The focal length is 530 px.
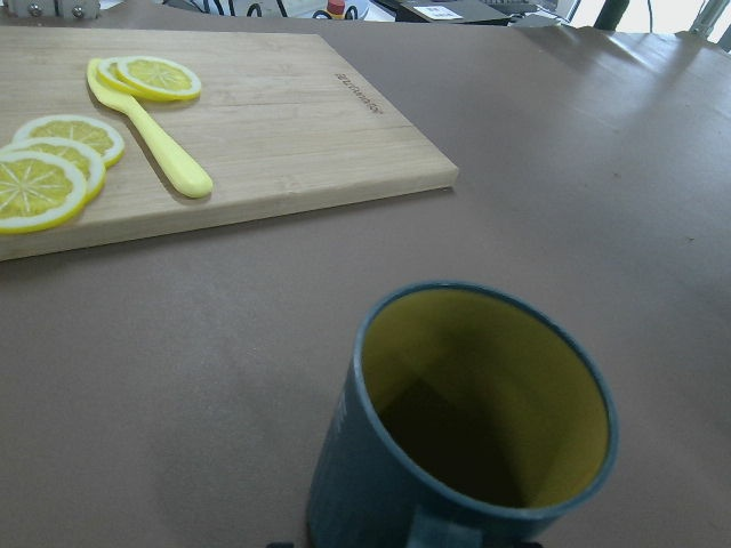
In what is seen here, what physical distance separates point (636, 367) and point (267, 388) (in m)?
0.23

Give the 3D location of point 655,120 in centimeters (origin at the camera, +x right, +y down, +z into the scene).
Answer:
(36.1, -19.6, 66.3)

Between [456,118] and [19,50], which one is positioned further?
[456,118]

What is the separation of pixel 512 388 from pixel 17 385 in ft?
0.66

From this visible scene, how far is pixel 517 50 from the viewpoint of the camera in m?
0.72

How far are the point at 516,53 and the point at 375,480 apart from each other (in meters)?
0.70

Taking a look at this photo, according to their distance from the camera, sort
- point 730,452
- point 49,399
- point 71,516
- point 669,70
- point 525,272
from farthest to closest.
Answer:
point 669,70 > point 525,272 > point 730,452 > point 49,399 > point 71,516

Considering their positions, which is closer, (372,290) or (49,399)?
(49,399)

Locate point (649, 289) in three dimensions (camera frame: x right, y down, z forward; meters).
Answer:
(0.208, 0.009, 0.389)

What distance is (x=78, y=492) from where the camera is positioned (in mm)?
197

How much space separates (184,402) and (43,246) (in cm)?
11.3

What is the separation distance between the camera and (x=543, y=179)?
0.47m

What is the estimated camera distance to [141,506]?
19.9cm

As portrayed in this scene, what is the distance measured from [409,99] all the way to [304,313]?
0.31 m

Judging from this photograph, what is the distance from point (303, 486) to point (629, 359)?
0.726ft

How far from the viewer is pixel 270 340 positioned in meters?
0.27

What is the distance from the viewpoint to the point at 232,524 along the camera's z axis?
202 millimetres

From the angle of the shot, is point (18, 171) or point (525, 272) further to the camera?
point (525, 272)

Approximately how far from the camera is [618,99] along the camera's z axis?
2.230 feet

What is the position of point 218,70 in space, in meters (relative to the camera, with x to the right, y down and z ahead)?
(-0.119, -0.167, 0.428)

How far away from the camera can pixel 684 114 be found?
0.71 m

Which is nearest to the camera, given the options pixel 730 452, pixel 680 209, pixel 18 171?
pixel 18 171

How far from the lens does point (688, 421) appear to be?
0.993 feet
